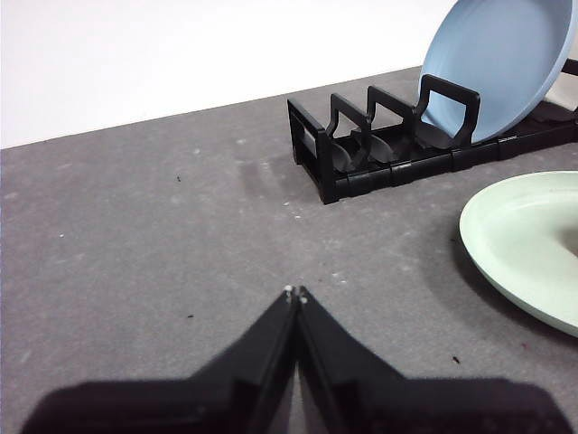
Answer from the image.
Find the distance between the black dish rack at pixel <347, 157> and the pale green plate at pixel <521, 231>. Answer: ~17.8 cm
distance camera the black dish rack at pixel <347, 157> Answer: ~43.3 cm
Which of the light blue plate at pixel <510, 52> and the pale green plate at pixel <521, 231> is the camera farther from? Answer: the light blue plate
